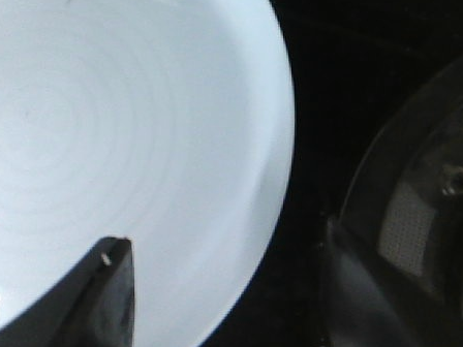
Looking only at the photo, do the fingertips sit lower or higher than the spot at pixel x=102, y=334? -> higher
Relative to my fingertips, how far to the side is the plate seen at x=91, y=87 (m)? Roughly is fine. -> 0.05 to the left
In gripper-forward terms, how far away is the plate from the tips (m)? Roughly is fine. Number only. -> 0.09
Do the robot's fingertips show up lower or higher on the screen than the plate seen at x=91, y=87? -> lower
